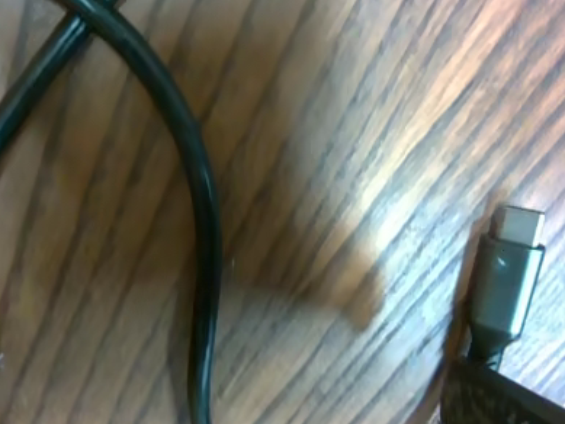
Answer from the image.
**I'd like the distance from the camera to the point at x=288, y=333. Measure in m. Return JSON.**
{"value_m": 0.111}

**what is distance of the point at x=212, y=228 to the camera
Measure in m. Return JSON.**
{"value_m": 0.096}

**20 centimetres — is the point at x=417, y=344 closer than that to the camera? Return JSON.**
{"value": true}

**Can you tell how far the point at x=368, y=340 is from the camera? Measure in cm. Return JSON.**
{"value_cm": 11.7}

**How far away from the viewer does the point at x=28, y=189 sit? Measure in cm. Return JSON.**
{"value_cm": 8.5}

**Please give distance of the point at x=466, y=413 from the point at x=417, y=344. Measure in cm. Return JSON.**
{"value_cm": 2.8}

